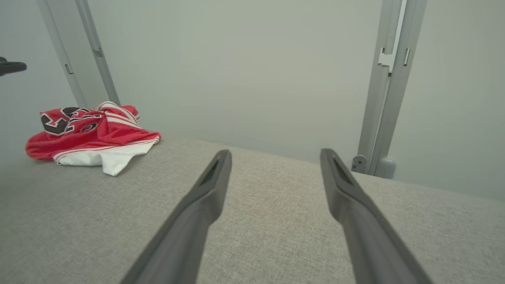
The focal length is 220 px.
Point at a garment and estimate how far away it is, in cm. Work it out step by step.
Pixel: (92, 139)
Edges: (41, 124), (152, 146)
Span in pixels = sqrt((152 - 41)**2 + (146 - 124)**2) = 113 px
Physical span ~ 19.8 cm
Distance = focal length * physical span / span in pixels = 220 * 19.8 / 113 = 38.5 cm
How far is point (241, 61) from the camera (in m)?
0.615
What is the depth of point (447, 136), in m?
0.481
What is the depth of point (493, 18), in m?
0.370
